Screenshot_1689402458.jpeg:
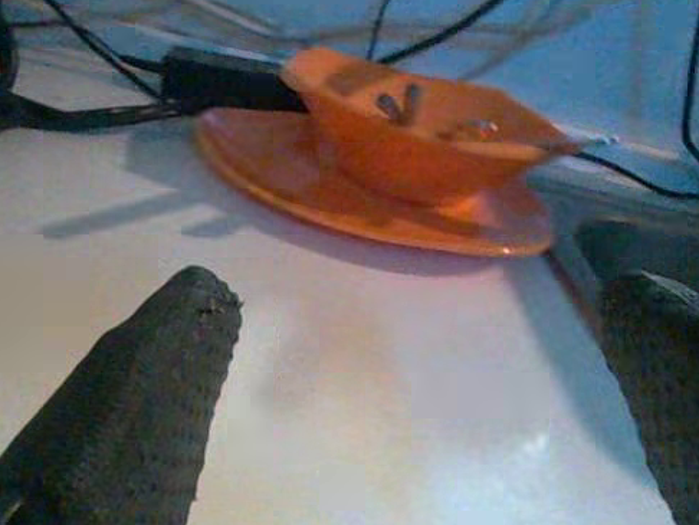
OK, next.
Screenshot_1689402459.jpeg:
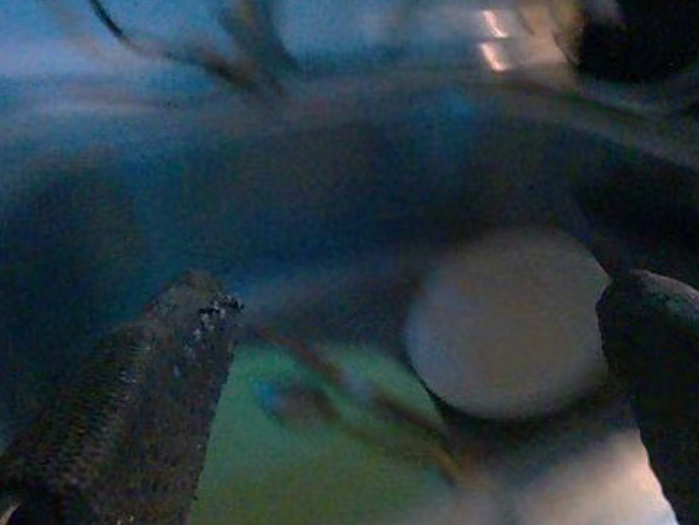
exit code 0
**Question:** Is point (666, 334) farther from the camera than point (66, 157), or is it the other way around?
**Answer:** point (66, 157)

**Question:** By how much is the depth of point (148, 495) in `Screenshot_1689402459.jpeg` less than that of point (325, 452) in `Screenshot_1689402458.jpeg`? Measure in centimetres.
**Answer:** 11.8 centimeters

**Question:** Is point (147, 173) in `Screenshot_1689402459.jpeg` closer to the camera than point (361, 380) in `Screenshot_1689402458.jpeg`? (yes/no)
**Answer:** no

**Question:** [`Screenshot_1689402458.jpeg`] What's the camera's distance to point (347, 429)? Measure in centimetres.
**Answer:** about 19.8 centimeters

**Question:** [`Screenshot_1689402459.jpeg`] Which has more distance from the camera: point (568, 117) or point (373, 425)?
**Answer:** point (568, 117)

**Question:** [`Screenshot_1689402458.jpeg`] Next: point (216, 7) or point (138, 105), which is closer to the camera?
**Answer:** point (138, 105)

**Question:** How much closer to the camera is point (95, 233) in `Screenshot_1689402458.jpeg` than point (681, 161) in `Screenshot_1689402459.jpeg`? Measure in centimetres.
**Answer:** 19.3 centimeters

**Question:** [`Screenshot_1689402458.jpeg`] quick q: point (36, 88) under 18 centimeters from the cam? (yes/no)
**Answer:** no

